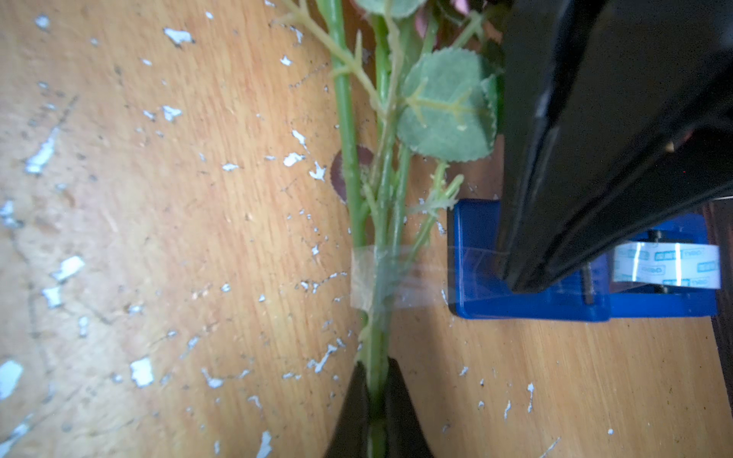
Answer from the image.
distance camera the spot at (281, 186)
~11.1 cm
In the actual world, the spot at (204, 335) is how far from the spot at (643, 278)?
~20.0 cm
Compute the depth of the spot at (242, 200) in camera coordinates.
~10.4 cm
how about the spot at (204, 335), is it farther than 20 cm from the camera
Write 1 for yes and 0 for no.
0
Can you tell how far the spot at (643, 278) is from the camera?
~12.7 cm
